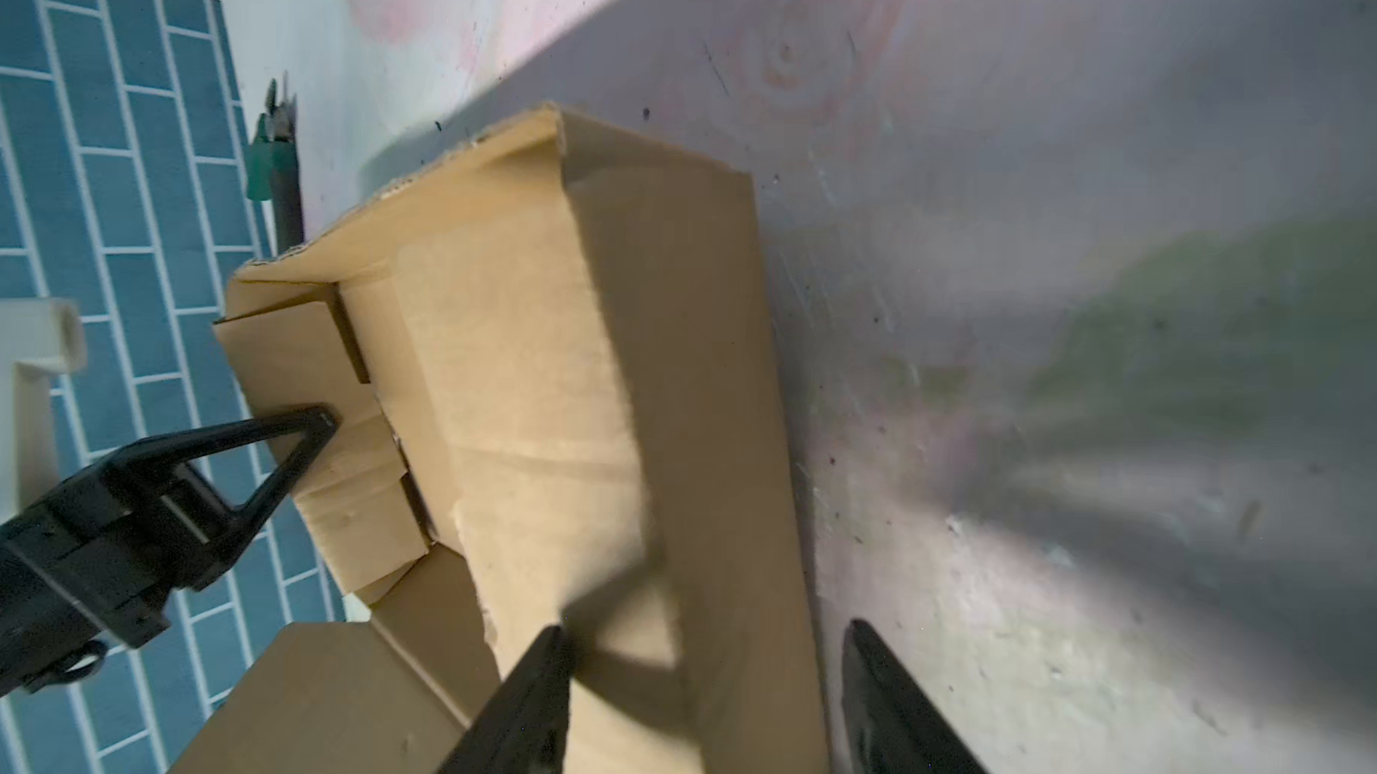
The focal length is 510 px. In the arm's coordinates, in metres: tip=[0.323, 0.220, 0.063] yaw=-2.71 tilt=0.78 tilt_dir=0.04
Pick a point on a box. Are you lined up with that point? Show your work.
Box: pixel (523, 321)
Where the gripper would land if it went straight down: (697, 643)
Error right in the image ≈ -0.021 m
Error up in the image ≈ 0.056 m
Image right, in the arm's axes = (cos(yaw), sin(yaw)) = (cos(-2.71), sin(-2.71)) = (-0.908, -0.418)
Image up, in the arm's axes = (-sin(yaw), cos(yaw)) = (0.418, -0.908)
Move = error right * image right + error up * image up = -0.021 * (-0.908, -0.418) + 0.056 * (0.418, -0.908) = (0.042, -0.042) m
Target = tip + move = (0.323, 0.220) + (0.042, -0.042) = (0.365, 0.178) m
Distance to move = sqrt(0.042^2 + (-0.042)^2) = 0.059 m
Lined up (within 0.02 m)? 0.059 >= 0.02, so no
